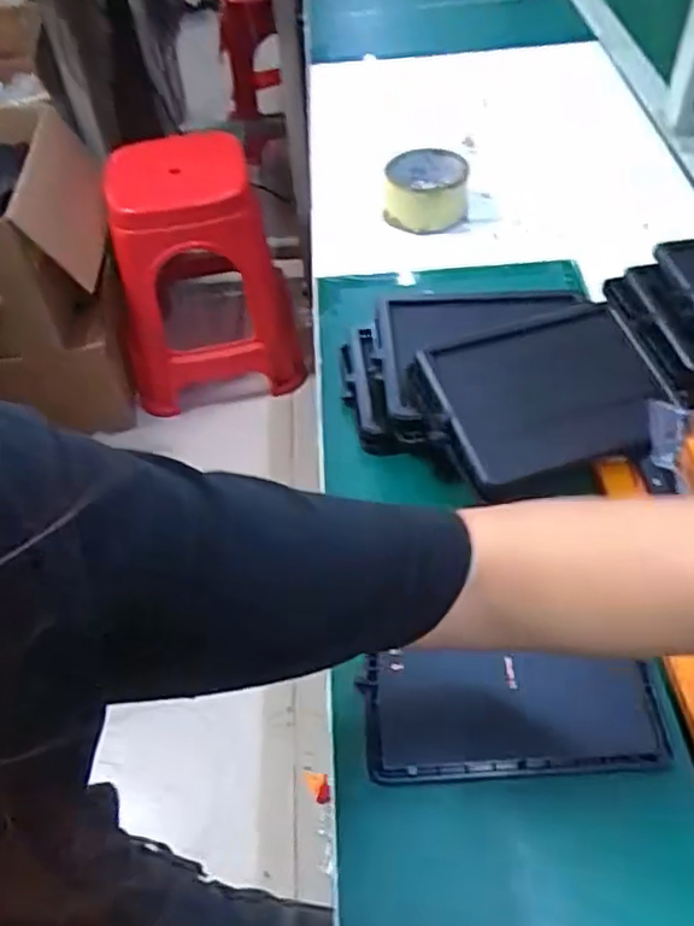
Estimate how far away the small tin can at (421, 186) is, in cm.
74.6
